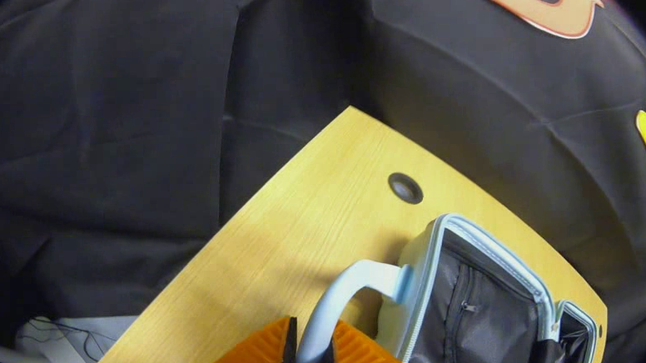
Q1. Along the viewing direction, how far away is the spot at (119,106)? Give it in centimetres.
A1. 32.4 centimetres

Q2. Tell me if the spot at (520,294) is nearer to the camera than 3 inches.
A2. No

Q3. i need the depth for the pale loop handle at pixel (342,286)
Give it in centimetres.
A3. 13.2 centimetres

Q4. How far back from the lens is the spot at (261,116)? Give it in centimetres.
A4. 48.6 centimetres

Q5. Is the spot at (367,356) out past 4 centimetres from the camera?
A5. Yes

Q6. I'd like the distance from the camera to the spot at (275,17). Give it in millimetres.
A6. 344 millimetres

